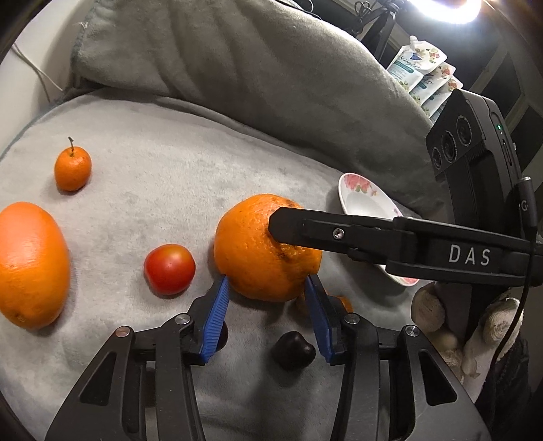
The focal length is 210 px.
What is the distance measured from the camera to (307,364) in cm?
11.3

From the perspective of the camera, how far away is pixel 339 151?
30.9cm

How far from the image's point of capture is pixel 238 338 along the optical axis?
0.121 meters

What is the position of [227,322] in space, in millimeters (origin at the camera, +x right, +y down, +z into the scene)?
(-26, 64, 125)

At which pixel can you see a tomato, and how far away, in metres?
(169, 267), 0.108 metres

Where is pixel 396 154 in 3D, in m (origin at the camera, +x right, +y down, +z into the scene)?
(0.237, -0.130, 0.314)

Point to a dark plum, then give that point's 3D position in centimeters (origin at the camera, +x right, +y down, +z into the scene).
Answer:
(291,349), at (1.5, 7.8, 11.4)

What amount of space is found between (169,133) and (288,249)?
0.622ft

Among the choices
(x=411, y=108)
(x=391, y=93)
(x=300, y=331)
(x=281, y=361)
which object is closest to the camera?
(x=281, y=361)

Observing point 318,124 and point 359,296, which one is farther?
point 318,124

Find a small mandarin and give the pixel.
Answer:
[73,167]

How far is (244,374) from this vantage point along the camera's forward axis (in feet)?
0.347

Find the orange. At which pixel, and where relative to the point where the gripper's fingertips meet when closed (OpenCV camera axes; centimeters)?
(251, 251), offset (-0.9, -2.1, -1.8)

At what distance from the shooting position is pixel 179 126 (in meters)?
0.215

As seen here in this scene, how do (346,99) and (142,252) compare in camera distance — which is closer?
(142,252)

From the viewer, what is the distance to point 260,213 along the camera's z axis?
12.1 centimetres

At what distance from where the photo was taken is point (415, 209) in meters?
0.445

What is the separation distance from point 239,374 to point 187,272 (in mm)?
72

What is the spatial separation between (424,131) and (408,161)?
74mm

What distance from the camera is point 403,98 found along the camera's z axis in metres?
0.229

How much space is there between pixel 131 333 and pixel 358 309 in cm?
19.2
